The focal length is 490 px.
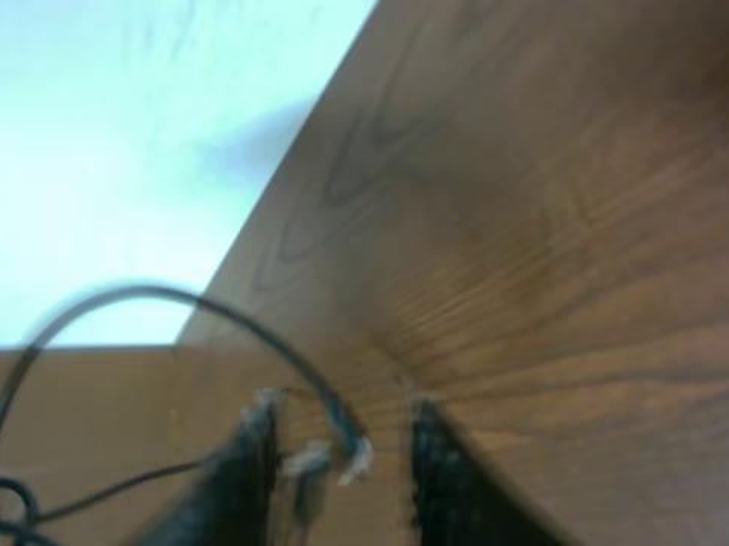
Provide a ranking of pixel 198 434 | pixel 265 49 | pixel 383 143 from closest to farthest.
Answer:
pixel 383 143 < pixel 265 49 < pixel 198 434

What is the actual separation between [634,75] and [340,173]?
25.9 cm

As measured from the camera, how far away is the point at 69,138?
18.22 inches

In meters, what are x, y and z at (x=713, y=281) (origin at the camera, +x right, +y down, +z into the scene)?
(0.131, 0.003, 0.194)

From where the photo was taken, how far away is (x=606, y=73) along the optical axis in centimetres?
23.3

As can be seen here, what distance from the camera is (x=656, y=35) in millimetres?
214

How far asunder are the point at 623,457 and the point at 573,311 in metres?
0.066

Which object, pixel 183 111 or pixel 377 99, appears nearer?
pixel 377 99

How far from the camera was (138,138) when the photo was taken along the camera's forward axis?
0.481 metres

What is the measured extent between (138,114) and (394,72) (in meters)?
0.248

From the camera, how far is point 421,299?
1.107ft

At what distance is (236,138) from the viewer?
1.678 ft

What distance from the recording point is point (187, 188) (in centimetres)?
57.1

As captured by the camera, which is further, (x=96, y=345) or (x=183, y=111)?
(x=96, y=345)

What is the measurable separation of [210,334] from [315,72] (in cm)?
48.0

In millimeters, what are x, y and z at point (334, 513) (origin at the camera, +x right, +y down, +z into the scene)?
(-26, 206, 421)

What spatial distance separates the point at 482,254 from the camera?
293mm
